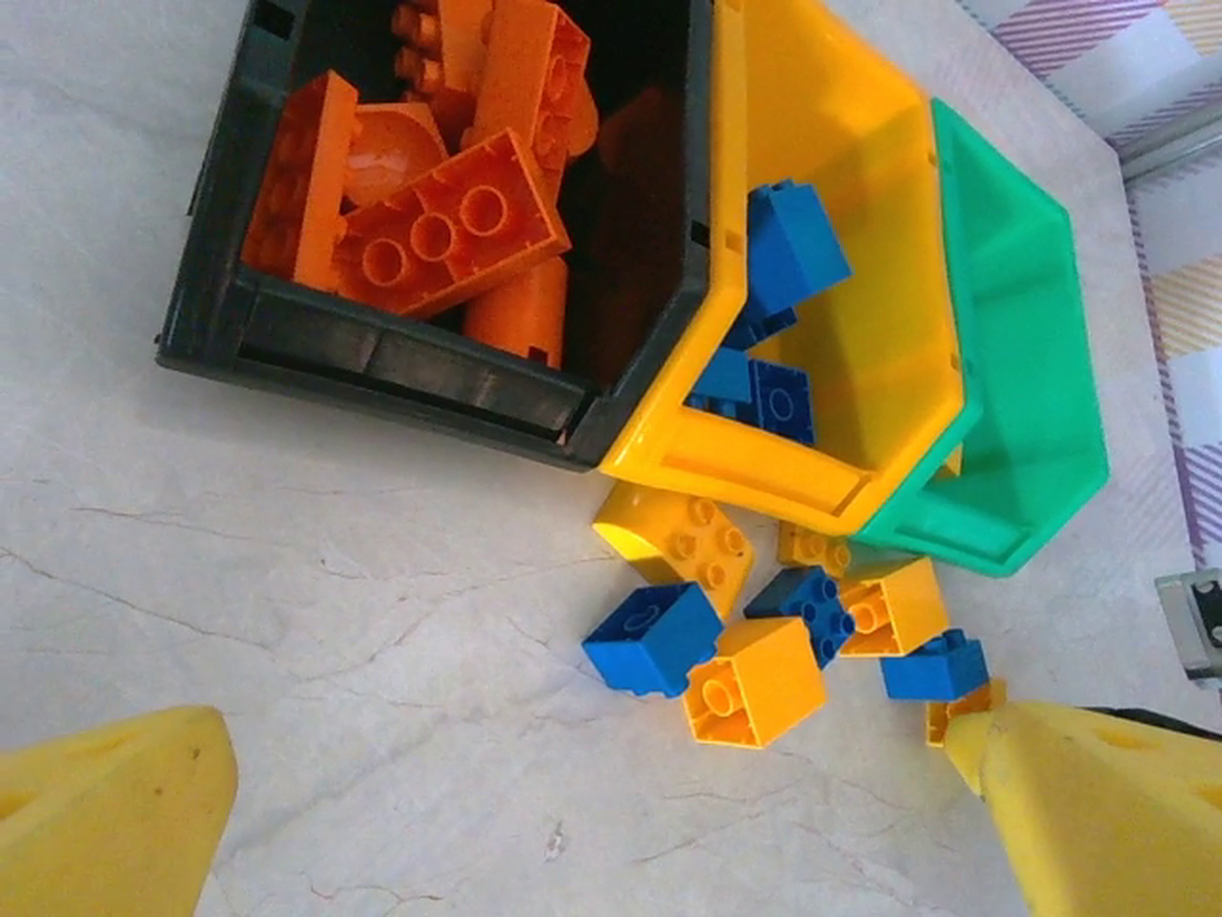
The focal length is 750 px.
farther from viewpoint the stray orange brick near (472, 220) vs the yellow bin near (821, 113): The yellow bin.
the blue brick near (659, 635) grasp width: 0.042 m.
